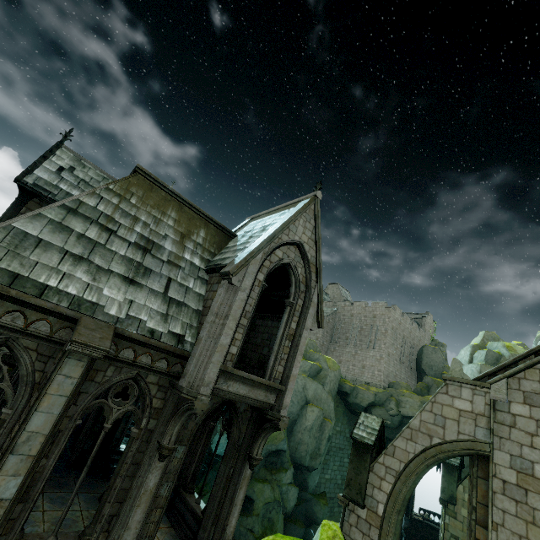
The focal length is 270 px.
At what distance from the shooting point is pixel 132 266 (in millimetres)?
9055

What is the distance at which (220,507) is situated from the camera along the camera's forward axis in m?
9.83

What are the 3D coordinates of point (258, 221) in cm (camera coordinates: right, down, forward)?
(-61, -260, 1446)

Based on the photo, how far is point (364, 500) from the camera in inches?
436

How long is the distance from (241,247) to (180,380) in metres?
5.40

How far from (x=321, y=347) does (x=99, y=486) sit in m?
35.3

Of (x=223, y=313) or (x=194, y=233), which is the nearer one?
(x=223, y=313)

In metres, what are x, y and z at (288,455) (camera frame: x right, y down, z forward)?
(1.72, 17.53, 25.56)

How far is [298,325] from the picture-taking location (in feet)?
37.8

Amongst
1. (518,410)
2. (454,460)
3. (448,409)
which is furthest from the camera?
(454,460)

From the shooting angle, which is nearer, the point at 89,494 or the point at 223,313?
the point at 223,313

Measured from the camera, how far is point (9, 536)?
20.7ft

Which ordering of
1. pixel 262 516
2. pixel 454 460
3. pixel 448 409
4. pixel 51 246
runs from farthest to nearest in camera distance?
pixel 262 516 → pixel 454 460 → pixel 448 409 → pixel 51 246

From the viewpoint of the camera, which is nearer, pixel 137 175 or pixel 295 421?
pixel 137 175

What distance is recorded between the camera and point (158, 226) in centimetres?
1061

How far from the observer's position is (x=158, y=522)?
8430 millimetres

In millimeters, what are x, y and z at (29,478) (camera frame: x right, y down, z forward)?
(-5626, 4894, 6328)

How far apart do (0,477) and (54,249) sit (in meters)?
5.37

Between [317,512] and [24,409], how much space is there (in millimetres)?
29738

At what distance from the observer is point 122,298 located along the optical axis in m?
8.33

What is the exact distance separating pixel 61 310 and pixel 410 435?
1329 cm

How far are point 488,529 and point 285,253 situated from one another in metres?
11.4

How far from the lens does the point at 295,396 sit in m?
29.3
